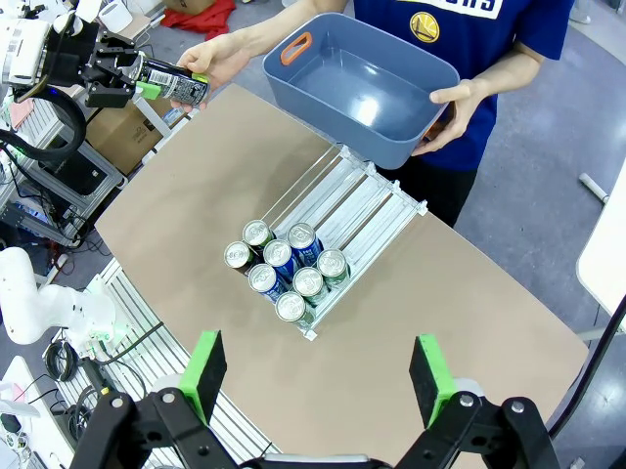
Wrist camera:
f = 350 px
Input: Please tell me the depth of the spot at pixel <310, 332> as seen from the camera. Answer in a sentence.
Output: The spot at pixel <310, 332> sits about 0.702 m away.
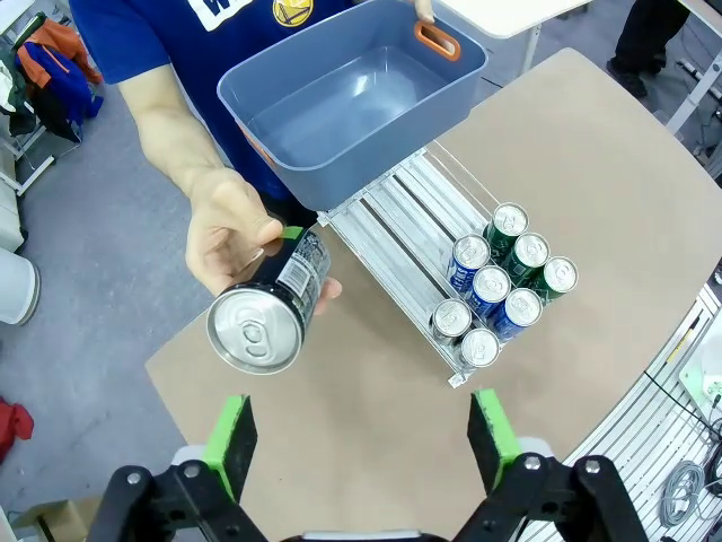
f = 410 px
Input: Please tell me the depth of the spot at pixel <440, 419> as seen from the camera. Answer in a sentence.
Output: The spot at pixel <440, 419> sits about 0.614 m away.
